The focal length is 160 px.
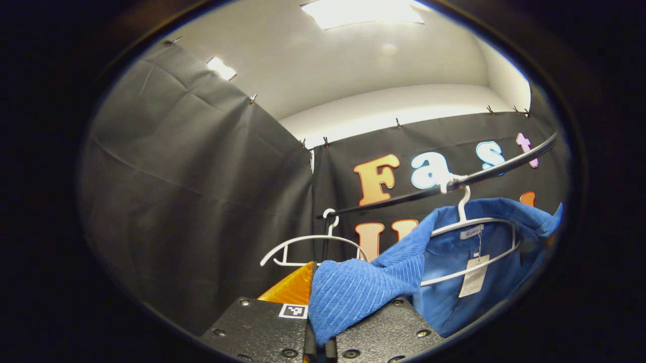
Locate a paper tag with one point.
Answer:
(473, 276)

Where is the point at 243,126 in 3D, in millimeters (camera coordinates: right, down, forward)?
(-390, -323, 683)

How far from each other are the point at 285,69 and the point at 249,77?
48.8 centimetres

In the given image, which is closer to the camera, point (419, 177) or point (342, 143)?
point (419, 177)

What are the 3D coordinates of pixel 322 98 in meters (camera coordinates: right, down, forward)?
(0.004, -1.435, 2.071)

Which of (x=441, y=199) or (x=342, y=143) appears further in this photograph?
(x=342, y=143)

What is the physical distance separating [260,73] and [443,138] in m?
2.123

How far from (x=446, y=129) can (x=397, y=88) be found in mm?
1596

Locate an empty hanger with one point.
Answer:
[308, 247]

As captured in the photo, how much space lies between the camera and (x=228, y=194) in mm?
558

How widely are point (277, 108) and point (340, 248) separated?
2336mm

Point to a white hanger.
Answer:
(461, 208)

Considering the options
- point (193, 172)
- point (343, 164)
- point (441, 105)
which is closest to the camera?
point (193, 172)

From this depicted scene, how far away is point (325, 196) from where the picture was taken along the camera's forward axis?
104.3 centimetres

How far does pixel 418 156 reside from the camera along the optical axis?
78.4 centimetres

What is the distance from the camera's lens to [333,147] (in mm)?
1168

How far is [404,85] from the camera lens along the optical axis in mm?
1754

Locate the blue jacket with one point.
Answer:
(363, 287)

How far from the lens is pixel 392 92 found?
177.7cm

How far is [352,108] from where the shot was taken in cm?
194.3

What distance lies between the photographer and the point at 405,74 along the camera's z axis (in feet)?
5.095

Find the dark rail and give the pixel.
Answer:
(484,173)
